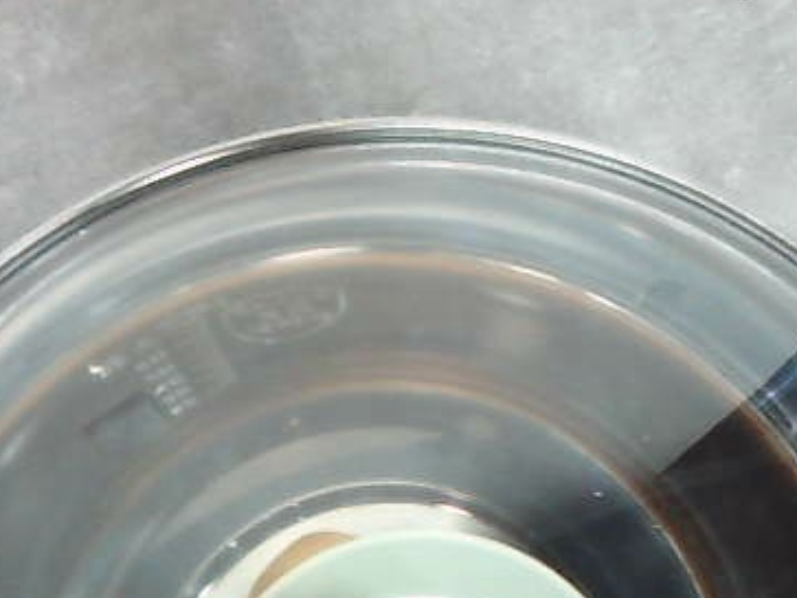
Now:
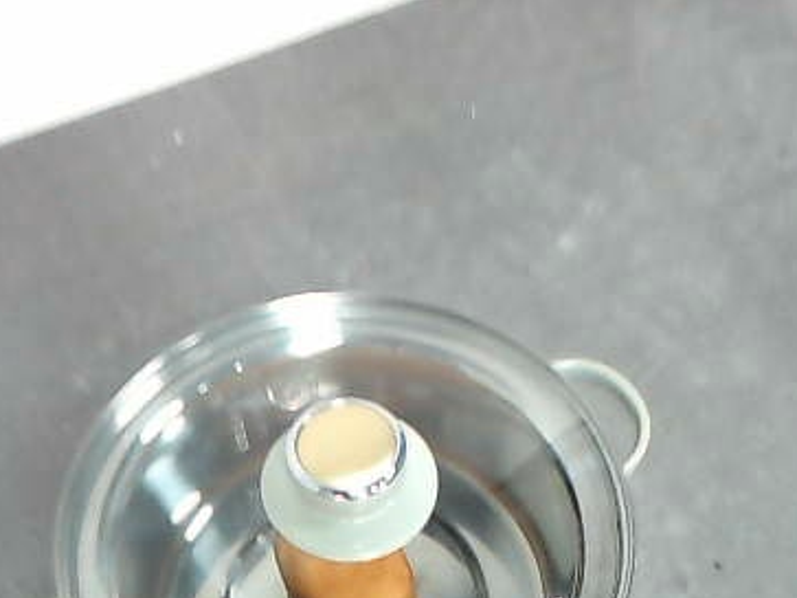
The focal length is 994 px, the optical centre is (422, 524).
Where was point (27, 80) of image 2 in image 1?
out of view
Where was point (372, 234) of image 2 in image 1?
out of view
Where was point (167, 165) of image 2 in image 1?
out of view
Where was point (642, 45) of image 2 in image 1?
out of view
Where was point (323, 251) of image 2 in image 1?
out of view
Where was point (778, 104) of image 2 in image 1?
out of view
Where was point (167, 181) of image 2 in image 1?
out of view
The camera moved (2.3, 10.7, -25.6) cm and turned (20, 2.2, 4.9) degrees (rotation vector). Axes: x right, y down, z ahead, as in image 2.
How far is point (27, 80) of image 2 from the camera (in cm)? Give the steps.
In image 1: out of view, so can't triangulate
Depth by eye: about 69.9 cm
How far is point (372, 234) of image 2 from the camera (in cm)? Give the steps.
In image 1: out of view, so can't triangulate
Depth by eye: about 68.9 cm
